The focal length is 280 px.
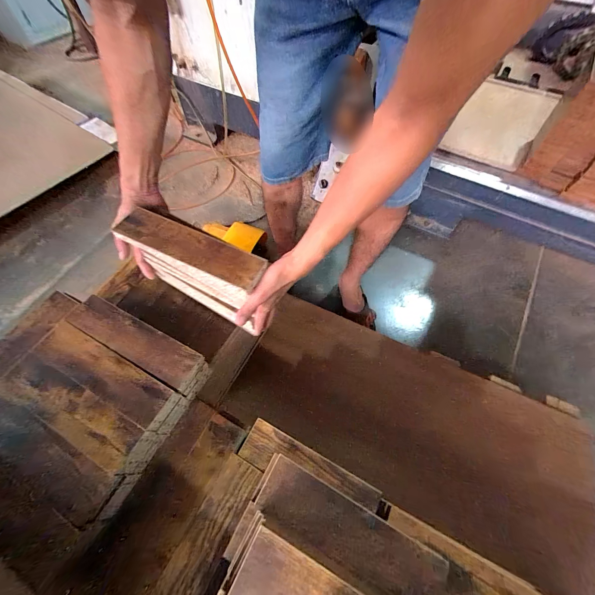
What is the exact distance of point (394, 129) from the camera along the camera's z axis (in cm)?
28.0

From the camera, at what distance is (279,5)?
1.324 feet

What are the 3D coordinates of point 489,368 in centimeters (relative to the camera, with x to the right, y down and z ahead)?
(58.2, 21.5, 84.3)

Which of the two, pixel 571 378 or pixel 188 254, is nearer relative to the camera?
pixel 188 254

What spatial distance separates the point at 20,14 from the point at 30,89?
2.115 feet

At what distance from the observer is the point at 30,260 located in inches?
41.80

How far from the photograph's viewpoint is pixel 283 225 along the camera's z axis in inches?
29.35

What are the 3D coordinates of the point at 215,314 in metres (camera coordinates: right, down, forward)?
(-0.170, 0.034, 0.575)

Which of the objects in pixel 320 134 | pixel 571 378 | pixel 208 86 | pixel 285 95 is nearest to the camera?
pixel 285 95

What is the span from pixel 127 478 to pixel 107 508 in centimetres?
3.7

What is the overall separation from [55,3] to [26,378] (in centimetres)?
223.0

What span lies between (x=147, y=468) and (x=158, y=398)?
0.381ft

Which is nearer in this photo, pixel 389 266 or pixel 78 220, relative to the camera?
pixel 389 266

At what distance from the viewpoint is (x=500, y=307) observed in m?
0.935

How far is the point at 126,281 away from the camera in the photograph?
613 millimetres

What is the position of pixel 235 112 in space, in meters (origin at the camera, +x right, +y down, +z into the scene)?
(-0.259, -0.768, 1.154)

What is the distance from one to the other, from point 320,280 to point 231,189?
1.955ft

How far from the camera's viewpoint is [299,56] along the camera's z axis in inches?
17.62

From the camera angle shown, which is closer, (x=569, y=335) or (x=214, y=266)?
(x=214, y=266)

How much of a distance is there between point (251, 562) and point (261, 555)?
10mm

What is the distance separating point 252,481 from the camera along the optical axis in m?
0.416

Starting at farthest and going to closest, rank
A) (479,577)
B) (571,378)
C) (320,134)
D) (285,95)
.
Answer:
(571,378)
(320,134)
(285,95)
(479,577)

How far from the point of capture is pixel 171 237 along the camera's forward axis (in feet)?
1.421
